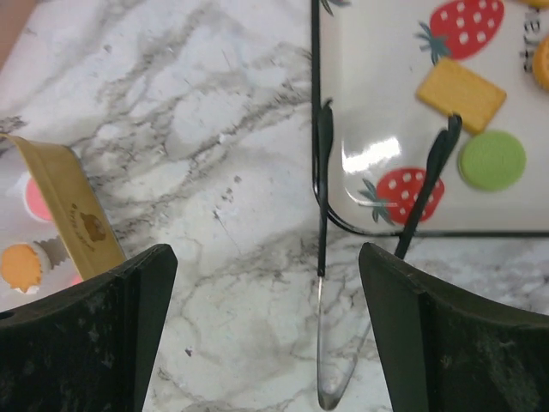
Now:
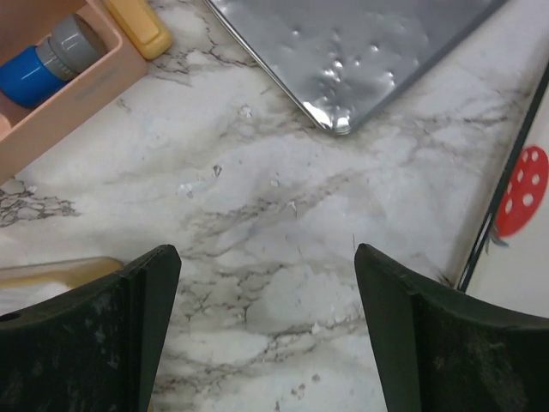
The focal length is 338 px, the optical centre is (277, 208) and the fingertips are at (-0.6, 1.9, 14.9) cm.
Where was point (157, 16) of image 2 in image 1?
out of view
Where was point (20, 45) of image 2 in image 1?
out of view
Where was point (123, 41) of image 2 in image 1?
out of view
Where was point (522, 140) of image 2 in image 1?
out of view
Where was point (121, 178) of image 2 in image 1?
[46, 84]
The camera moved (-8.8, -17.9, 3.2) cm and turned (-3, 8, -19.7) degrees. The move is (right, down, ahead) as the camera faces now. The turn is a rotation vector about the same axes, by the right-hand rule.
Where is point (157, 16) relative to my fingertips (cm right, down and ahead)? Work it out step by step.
In image 1: out of view, so can't triangulate
Depth ~ 21.8 cm
Right of the camera ~ -7.8 cm
Down from the camera ~ -12.6 cm
Offset = (right, down, depth) - fingertips = (-7.8, -12.6, 21.8) - (-0.6, 1.9, 14.9) = (-7.2, -14.5, 6.9) cm
Is that point where the fingertips would close? no
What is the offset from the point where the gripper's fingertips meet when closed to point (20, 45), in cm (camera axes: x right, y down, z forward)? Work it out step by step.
In image 1: out of view, so can't triangulate
Depth ~ 21.1 cm
Right of the camera ~ -16.3 cm
Down from the camera ~ -10.4 cm
Offset = (right, down, depth) - fingertips = (-16.3, -10.4, 21.1) - (-0.6, 1.9, 14.9) = (-15.7, -12.3, 6.2) cm
Is that point where the fingertips would close? no
